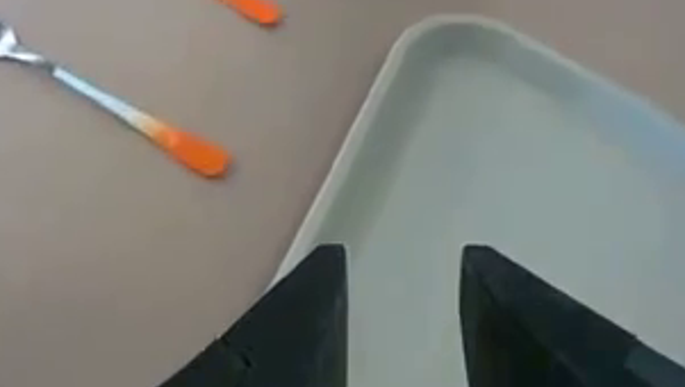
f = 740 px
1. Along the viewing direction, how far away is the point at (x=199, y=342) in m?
around 0.398 m
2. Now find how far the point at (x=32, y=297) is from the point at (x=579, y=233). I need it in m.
around 0.344 m
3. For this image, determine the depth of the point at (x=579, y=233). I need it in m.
around 0.504 m
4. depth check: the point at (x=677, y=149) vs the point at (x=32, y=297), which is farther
the point at (x=677, y=149)
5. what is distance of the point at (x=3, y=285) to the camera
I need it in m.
around 0.380 m
